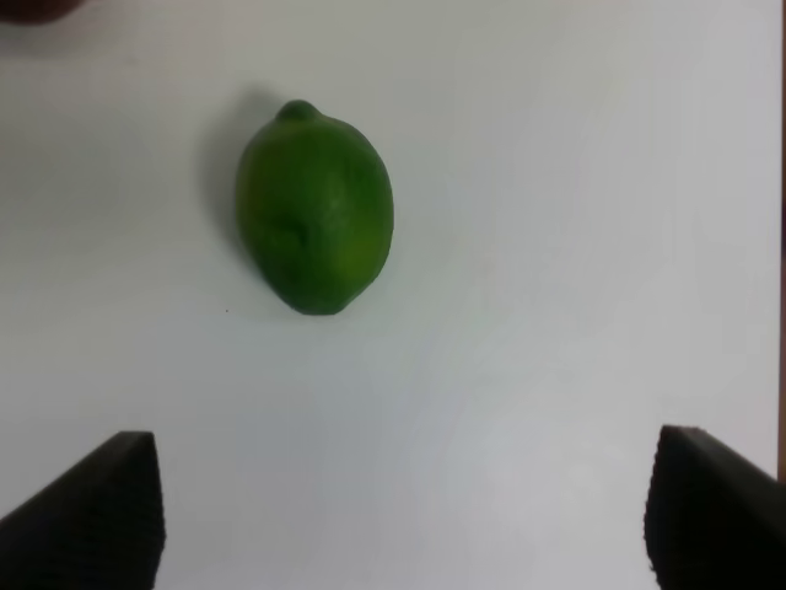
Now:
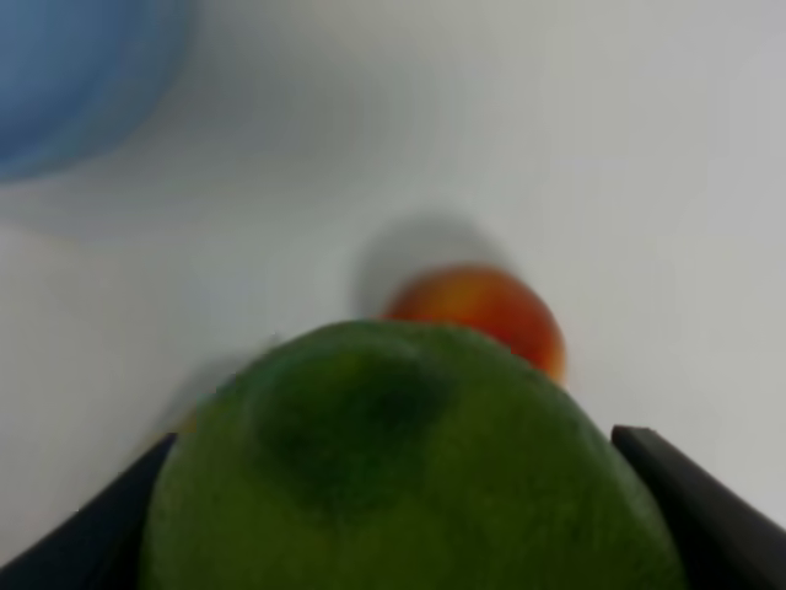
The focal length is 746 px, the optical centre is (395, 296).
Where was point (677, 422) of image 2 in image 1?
[271, 0]
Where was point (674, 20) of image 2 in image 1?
out of view
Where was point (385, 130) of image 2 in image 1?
out of view
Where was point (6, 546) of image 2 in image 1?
out of view
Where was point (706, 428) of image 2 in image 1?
[298, 0]
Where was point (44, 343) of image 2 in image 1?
out of view
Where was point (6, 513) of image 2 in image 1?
out of view
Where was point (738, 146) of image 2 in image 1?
out of view
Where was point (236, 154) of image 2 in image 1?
out of view
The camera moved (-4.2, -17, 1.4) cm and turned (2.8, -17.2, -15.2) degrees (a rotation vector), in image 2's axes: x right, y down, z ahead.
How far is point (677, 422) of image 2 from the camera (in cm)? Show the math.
In image 1: (271, 0)
Lens distortion: small
With the camera's turn undone = (271, 0) rotated by (-2.8, 17.2, 15.2) degrees = (571, 46)
Disparity in y = 46 − 422 = -376 px
Pixels from centre = 46 − 296 = -250 px
Depth = (focal length × move down − pixels from centre × move ahead) / disparity = (746 × (-17) − (-250) × 1.4) / (-376) = (-12682 − (-350)) / (-376) = -12332 / (-376) = 32.8 cm
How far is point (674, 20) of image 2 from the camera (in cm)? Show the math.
In image 1: out of view, so can't triangulate
Depth ≈ 33.4 cm
